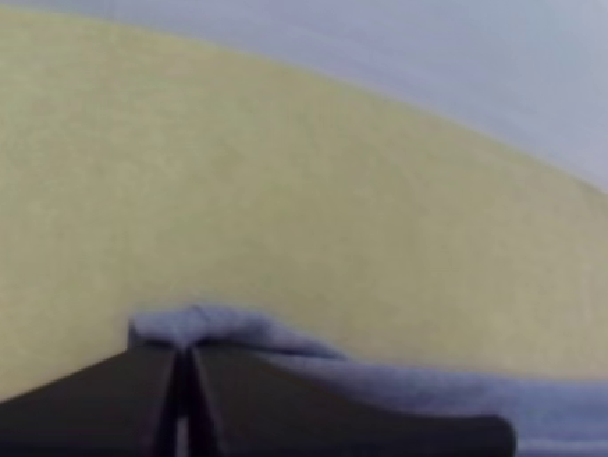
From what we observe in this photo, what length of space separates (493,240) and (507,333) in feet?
0.157

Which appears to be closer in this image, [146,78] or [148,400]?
[148,400]

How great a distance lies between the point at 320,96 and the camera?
0.734 ft

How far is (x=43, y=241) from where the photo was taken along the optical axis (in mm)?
135

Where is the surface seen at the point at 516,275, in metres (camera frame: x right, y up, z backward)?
(0.111, -0.023, -0.228)

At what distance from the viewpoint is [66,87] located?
6.50 inches

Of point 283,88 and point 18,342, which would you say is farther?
point 283,88

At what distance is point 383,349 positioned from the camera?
0.172m

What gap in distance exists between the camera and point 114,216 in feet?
0.493

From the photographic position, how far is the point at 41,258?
0.132 m

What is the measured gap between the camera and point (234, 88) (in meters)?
0.202

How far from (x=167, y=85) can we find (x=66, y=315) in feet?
0.346

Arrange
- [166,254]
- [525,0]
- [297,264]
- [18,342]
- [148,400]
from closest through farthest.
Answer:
[148,400]
[18,342]
[166,254]
[297,264]
[525,0]

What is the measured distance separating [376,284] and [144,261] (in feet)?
0.290

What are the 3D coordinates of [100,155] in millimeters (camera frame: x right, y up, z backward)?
(-71, 26, -158)

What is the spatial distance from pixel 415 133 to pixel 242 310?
140 millimetres

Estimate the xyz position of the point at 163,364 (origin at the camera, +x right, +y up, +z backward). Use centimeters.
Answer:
(-2.3, -2.3, -7.6)

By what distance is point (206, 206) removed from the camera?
0.550 ft

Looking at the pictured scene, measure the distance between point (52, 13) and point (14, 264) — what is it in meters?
0.126

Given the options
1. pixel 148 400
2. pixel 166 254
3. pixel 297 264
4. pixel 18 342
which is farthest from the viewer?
pixel 297 264

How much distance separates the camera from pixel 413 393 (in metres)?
0.167

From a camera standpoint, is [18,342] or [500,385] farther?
[500,385]

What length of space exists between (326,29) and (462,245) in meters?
0.206
